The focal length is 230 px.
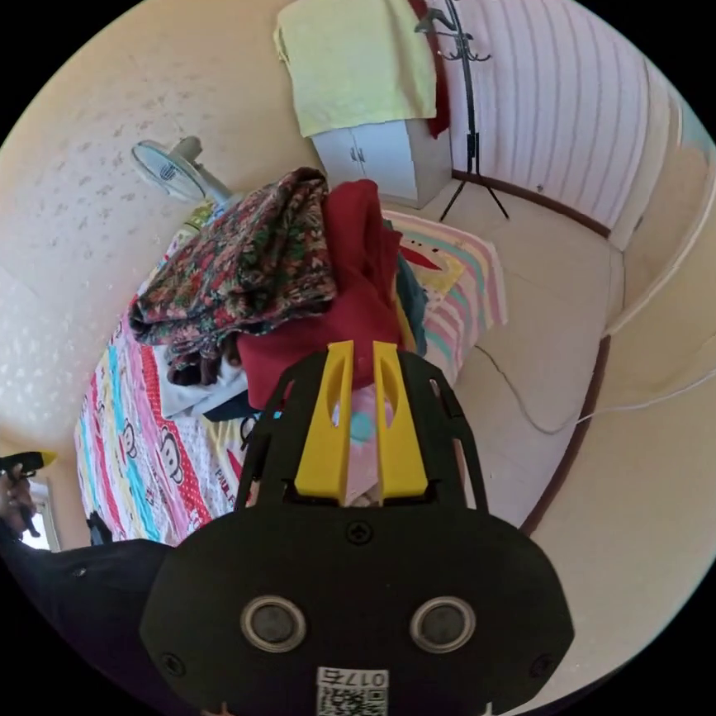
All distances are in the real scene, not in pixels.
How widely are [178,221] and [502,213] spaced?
222.0cm

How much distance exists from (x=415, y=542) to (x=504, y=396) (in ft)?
3.561

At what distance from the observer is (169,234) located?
3.231ft

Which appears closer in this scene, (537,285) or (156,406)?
(156,406)

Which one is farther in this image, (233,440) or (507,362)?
(507,362)

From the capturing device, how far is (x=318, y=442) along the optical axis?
7.3 cm

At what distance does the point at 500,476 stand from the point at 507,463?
64mm

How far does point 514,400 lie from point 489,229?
1.178 m

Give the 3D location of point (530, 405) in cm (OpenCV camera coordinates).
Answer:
(77.6, 21.4, 85.4)

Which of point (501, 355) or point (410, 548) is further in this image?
point (501, 355)

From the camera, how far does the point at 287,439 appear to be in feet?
0.240

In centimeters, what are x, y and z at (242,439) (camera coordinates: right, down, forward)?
(-26.1, 18.5, 46.5)

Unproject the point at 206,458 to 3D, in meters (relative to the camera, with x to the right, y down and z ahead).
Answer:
(-0.368, 0.247, 0.461)

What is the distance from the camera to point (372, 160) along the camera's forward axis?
49.34 inches

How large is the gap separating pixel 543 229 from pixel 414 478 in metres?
1.997

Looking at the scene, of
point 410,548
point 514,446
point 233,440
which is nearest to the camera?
point 410,548

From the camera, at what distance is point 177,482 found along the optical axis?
466 mm

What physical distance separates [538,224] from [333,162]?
1647 millimetres

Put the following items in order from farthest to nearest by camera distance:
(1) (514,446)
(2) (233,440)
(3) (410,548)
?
(1) (514,446) → (2) (233,440) → (3) (410,548)

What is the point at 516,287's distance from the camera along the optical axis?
108.6 centimetres

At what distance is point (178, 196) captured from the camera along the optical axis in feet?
2.914

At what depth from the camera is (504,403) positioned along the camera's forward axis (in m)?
0.895

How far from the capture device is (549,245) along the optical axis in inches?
44.51
